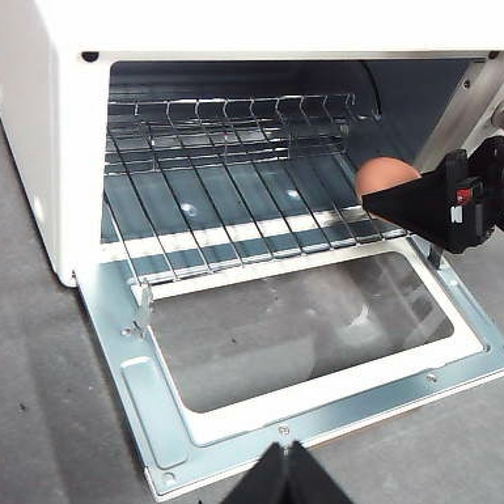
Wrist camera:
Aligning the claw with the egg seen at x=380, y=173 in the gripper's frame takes 6.7 cm to the right and 1.5 cm up.
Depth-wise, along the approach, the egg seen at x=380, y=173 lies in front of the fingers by 34.2 cm.
